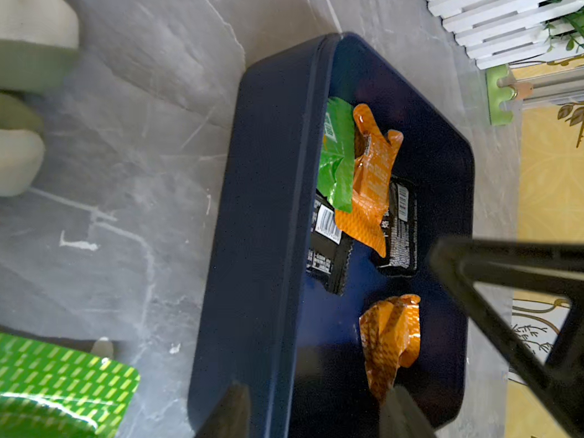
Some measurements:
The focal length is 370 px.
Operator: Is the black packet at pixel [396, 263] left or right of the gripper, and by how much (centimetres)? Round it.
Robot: right: 7
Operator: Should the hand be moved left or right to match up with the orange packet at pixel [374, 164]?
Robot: right
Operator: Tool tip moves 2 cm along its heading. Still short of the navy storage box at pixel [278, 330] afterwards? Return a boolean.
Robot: true
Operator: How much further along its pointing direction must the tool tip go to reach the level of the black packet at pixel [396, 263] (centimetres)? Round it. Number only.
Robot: 16
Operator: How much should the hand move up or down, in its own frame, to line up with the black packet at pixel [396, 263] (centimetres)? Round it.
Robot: down: 8
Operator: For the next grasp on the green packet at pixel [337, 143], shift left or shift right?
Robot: right
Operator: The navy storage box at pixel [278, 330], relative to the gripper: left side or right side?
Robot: left
